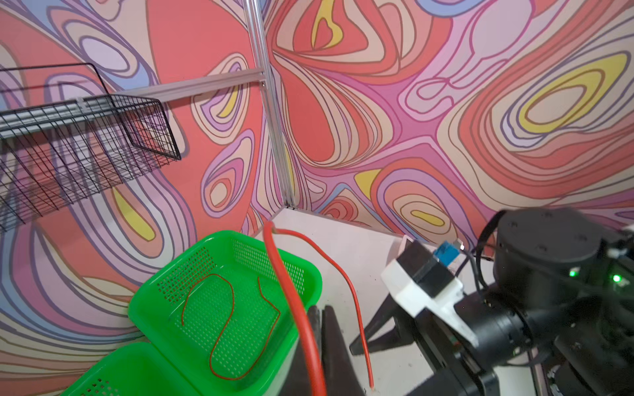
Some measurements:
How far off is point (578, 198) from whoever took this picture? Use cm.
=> 47.9
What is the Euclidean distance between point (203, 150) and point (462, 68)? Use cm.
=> 63.9
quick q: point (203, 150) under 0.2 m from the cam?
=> no
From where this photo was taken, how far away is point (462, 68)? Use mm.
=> 467
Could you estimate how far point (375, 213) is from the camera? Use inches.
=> 29.9
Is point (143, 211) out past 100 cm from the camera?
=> no
